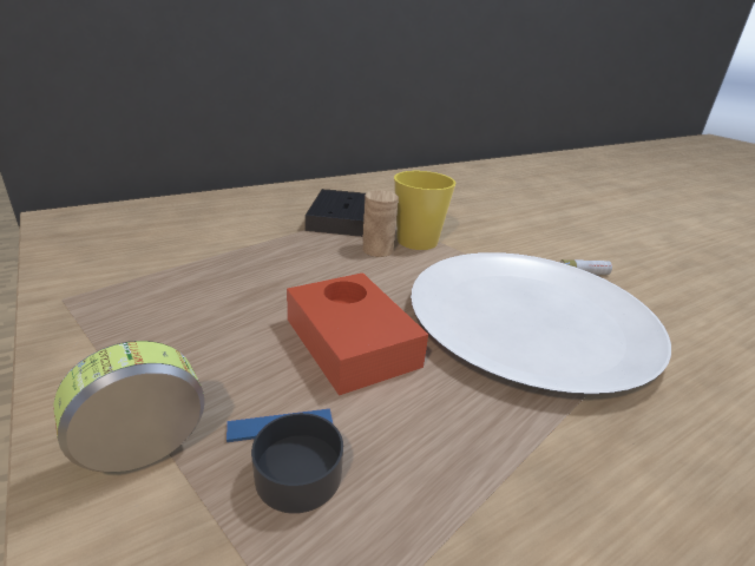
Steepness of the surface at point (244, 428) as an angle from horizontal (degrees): 0
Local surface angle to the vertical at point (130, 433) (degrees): 0
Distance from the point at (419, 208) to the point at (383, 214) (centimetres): 5
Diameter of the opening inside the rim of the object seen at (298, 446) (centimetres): 6
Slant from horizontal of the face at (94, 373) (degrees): 20
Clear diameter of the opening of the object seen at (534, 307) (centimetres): 26
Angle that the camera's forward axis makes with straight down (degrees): 60
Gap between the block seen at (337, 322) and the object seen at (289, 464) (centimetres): 5
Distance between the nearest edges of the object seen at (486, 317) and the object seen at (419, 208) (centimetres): 6
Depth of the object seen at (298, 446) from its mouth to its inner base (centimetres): 2
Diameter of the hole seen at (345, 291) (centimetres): 4
